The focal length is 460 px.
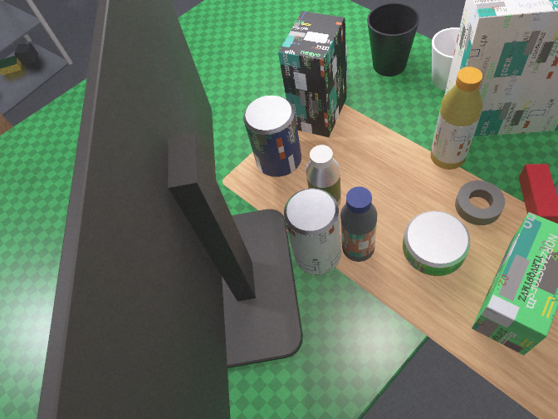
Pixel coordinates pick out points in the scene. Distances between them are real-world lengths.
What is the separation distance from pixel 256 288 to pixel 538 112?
48.6 centimetres

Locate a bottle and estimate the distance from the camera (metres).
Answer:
(457, 120), 0.602 metres

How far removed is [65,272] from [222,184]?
522 mm

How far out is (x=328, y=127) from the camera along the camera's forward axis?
2.412 feet

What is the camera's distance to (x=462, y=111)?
23.31 inches

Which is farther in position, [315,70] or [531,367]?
[315,70]

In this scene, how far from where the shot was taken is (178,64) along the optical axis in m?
0.53

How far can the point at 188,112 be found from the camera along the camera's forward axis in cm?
53.6

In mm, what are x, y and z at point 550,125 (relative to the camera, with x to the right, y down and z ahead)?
(416, -129, 690)

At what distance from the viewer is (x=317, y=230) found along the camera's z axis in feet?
1.74

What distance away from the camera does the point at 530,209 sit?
0.62 metres

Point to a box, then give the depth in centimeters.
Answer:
(529, 284), 50.4 centimeters

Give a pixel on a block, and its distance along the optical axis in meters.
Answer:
[540, 192], 0.612 meters

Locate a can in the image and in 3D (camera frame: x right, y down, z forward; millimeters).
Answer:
(314, 230), at (41, 24, 530)

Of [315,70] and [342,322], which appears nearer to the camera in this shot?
[342,322]

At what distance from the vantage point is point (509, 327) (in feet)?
1.66

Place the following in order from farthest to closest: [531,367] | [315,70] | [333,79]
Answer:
1. [333,79]
2. [315,70]
3. [531,367]

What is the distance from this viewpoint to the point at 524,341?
510 millimetres

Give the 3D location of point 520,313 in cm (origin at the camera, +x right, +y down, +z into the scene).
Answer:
(26.2, 11.3, 48.9)

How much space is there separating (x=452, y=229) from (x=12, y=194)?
70.3cm

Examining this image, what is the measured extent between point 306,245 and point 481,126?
1.168 ft
